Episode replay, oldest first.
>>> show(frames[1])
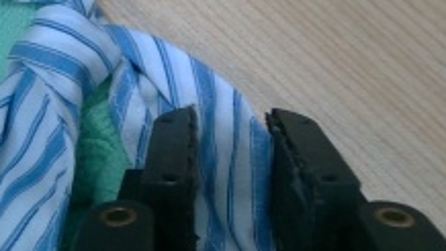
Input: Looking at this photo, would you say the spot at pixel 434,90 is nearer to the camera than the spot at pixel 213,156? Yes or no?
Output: No.
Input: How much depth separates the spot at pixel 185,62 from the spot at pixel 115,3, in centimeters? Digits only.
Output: 3.1
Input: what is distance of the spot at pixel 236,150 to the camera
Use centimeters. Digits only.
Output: 9.1
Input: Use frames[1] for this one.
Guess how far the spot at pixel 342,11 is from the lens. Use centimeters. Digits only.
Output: 12.5
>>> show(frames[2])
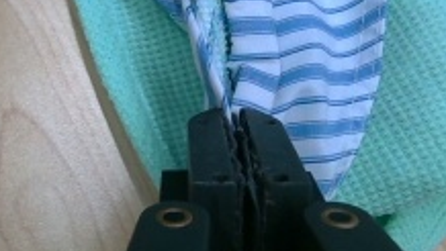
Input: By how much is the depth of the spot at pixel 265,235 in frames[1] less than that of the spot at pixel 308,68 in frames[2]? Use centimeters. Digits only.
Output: 3.0
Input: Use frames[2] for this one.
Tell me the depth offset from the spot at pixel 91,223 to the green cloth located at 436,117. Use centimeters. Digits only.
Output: 2.4
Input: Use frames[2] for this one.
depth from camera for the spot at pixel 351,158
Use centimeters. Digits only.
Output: 12.0
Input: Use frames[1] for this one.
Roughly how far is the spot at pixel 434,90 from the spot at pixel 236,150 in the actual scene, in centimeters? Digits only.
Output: 6.1
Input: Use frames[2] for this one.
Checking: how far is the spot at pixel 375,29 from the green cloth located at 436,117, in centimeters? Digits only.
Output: 3.2
